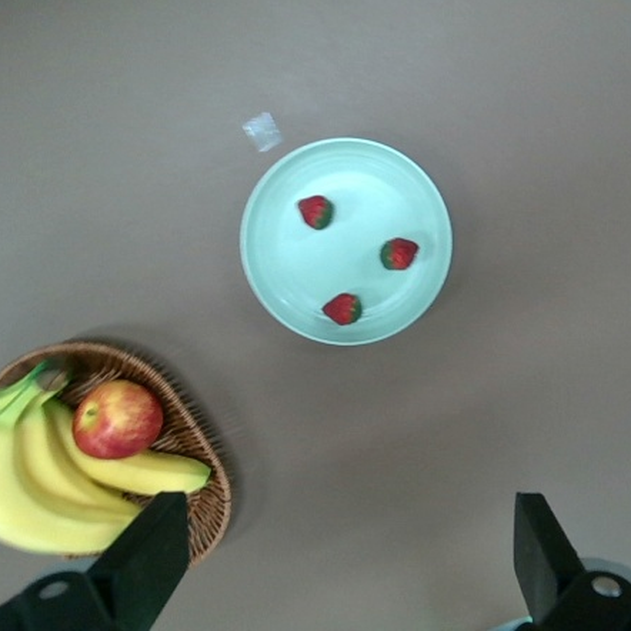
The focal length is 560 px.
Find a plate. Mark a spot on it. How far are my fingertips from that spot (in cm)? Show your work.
Where the fingertips would meet: pixel (353, 503), depth ≈ 16.4 cm
Plate: pixel (300, 266), depth ≈ 54.6 cm
Ahead = object depth − fingertip depth = 54.6 − 16.4 = 38.2 cm
Right of the fingertips ≈ -7.6 cm
Down from the fingertips ≈ -9.0 cm
Distance = √(ahead² + right² + down²) = √(38.2² + (-7.6)² + (-9.0)²) = 40.0 cm
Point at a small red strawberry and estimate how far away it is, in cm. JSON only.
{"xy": [399, 253], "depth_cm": 52.5}
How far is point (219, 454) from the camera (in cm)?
59.4
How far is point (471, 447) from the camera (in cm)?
61.0
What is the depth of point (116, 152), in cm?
51.5
